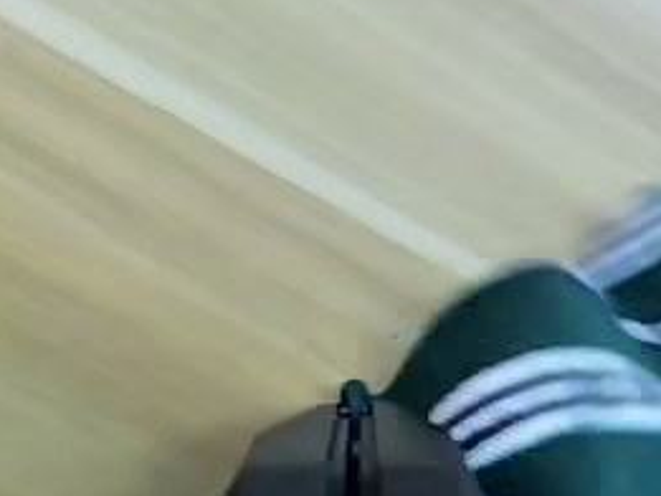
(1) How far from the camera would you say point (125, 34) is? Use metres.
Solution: 0.137 metres
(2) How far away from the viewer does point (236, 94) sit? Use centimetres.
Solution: 14.0 centimetres
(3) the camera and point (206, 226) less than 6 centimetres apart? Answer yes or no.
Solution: no
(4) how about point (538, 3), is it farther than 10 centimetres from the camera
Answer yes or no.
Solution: yes
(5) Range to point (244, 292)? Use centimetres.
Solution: 11.7 centimetres
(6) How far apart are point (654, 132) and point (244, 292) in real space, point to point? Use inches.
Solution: 5.1 inches
